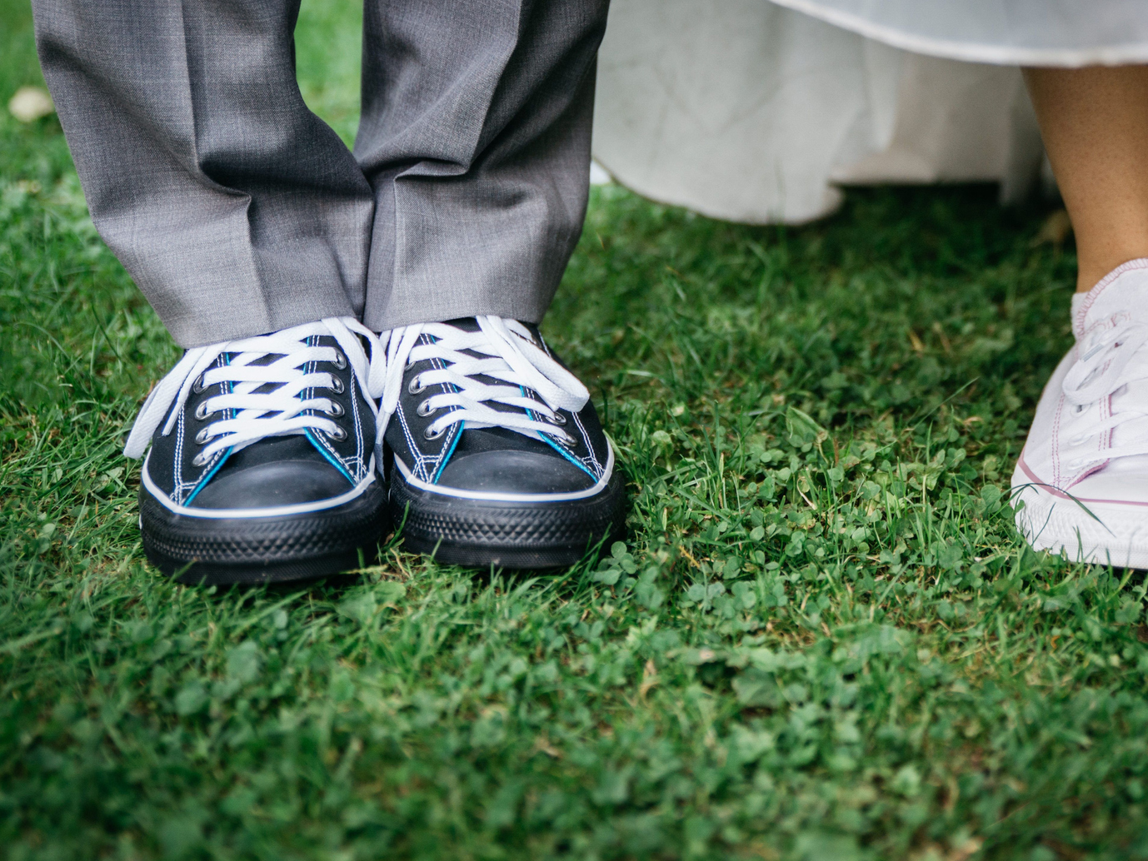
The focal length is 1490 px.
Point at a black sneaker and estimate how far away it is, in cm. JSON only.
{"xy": [265, 459], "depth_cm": 64.0}
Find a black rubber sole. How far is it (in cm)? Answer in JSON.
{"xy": [263, 542], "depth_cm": 61.6}
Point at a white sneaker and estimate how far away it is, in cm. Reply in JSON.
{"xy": [1130, 429], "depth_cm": 69.3}
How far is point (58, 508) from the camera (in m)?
0.695
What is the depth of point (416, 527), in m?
0.654
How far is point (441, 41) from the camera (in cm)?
70.9
